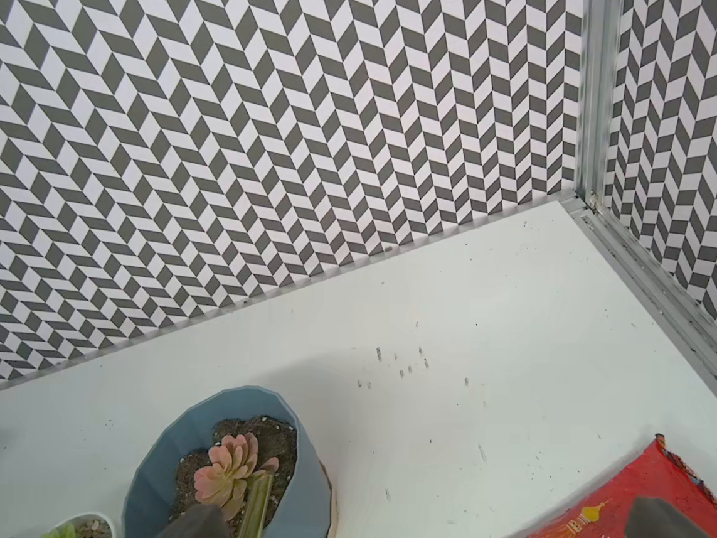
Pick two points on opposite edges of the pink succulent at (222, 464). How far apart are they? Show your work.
Physical size ≈ 3.8 cm
Edge pixels: (209, 452), (246, 486)
Apparent size = √((246 − 209)² + (486 − 452)²) = 50 px
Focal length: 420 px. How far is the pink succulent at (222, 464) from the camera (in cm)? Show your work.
Distance from the camera = focal length × physical size ÷ apparent size = 420 × 3.8 ÷ 50 = 31.9 cm
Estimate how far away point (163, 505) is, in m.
0.328
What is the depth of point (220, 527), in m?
0.097
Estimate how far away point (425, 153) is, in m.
0.590
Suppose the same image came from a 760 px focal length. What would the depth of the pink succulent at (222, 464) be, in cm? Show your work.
Distance from the camera = focal length × physical size ÷ apparent size = 760 × 3.8 ÷ 50 = 57.8 cm
